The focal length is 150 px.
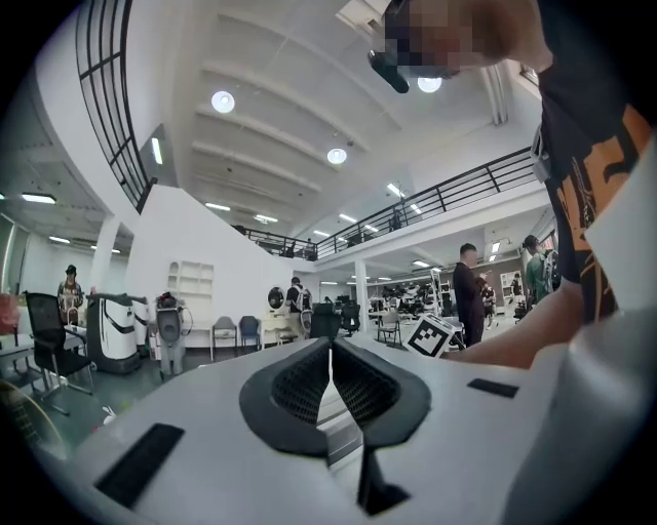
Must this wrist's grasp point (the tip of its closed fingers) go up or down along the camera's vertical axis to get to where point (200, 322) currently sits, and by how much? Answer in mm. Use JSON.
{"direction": "down", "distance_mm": 1206}

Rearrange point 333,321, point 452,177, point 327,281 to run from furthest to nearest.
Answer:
point 327,281 → point 452,177 → point 333,321

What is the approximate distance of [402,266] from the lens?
199.39 inches

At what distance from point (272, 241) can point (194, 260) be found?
3.045 m

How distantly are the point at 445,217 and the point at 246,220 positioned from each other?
7.165m

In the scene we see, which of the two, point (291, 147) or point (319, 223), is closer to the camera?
point (291, 147)

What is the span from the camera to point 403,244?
3608 millimetres

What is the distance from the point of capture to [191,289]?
2.546 metres

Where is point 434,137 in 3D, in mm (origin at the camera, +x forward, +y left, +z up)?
(3001, -2857, 3352)

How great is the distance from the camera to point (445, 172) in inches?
121.24

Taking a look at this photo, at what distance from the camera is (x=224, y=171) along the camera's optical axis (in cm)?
440.2

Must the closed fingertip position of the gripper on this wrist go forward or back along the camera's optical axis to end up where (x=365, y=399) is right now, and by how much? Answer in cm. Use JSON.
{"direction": "back", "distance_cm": 4.3}

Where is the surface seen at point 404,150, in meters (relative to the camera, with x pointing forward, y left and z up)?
(3.565, -2.163, 3.179)

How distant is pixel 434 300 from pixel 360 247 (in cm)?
244.5

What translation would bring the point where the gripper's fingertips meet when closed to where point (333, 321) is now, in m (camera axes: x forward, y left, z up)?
(1.825, -0.049, -0.728)

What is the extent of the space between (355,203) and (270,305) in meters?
4.168

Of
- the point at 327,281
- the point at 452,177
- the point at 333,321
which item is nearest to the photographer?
the point at 333,321

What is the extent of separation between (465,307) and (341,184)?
4.949 metres

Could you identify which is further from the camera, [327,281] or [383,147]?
[327,281]

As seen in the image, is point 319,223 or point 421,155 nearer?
point 421,155

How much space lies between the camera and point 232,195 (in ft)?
18.054

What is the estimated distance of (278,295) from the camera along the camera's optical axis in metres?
3.861

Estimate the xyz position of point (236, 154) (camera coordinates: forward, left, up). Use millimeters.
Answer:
(3850, 2893, 3387)

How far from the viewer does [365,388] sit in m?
0.069

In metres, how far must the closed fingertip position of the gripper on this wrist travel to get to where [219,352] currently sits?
3.795

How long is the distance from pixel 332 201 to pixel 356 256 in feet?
7.673

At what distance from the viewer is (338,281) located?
234.34 inches
